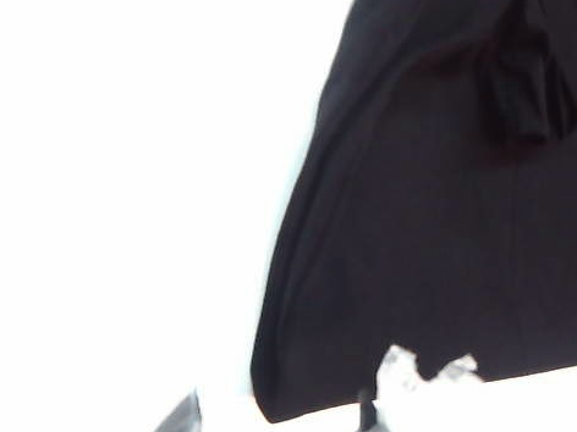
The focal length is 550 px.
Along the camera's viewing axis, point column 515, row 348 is two hundred fifty millimetres out.
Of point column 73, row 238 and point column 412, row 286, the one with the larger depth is point column 412, row 286.
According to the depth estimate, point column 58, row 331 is one hundred sixty-two millimetres from the camera.
